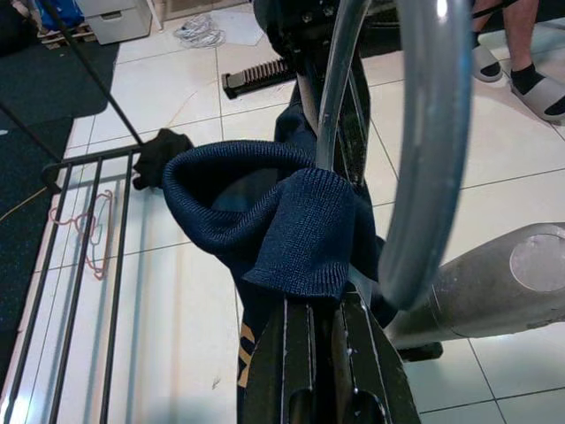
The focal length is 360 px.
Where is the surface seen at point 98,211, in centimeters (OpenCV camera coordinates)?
(-62.9, -0.3, 122.8)

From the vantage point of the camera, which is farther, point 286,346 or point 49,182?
point 49,182

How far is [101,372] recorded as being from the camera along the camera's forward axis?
940 millimetres

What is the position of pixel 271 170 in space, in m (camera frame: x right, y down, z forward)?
(-0.003, -0.014, 0.118)

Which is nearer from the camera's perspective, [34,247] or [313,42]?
[313,42]

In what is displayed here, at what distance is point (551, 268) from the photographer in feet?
1.012

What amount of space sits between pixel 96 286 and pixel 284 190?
1.153m

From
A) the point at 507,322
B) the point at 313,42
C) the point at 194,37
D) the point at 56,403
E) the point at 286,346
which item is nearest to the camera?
the point at 286,346

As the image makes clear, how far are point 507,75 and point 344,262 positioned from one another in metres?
1.677

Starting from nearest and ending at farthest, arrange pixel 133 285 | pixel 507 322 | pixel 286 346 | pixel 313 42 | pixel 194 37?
pixel 286 346, pixel 313 42, pixel 507 322, pixel 133 285, pixel 194 37

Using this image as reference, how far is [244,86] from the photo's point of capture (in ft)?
0.748

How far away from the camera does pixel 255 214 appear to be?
0.335 ft

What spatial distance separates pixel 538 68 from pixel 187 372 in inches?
65.89

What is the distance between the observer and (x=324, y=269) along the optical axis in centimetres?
8.5

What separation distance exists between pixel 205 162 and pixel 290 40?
101 millimetres

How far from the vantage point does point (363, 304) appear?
83 millimetres

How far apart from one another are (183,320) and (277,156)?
0.968 m

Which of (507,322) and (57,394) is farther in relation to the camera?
(57,394)

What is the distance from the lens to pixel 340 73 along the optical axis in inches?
3.76

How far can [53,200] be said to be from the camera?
126.8 centimetres

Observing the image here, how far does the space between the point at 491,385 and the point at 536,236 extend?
0.654m

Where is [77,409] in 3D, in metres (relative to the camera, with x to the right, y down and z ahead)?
(-0.512, 0.492, 0.894)

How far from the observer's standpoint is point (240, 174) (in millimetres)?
121
